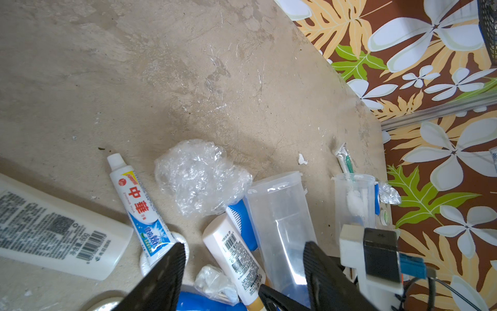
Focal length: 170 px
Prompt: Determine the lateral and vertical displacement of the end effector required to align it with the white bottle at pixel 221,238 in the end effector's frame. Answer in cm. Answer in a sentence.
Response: To line the gripper up with the white bottle at pixel 221,238 in its own frame, it should move 2.9 cm left and 8.1 cm down.

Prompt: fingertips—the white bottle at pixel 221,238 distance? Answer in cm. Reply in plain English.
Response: Straight-line range from the fingertips to the white bottle at pixel 221,238: 11.3 cm.

